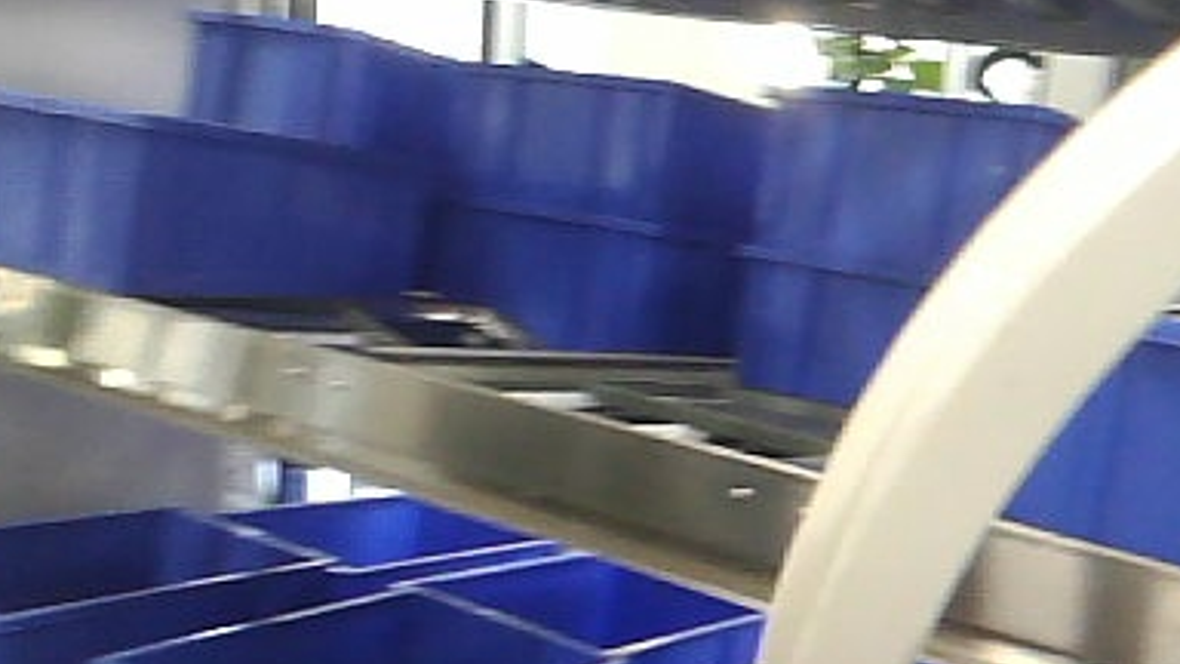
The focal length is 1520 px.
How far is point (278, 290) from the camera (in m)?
1.61
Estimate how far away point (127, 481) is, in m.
2.31
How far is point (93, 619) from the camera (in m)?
1.73
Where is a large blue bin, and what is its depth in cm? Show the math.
Pixel: (93, 198)
Edge pixels: (132, 291), (160, 118)
Span in pixels = sqrt((160 - 132)^2 + (291 - 118)^2) = 175 px
Real span: about 17.0 cm
Distance from the camera = focal length * real span / span in pixels = 1520 * 17.0 / 175 = 147.7 cm
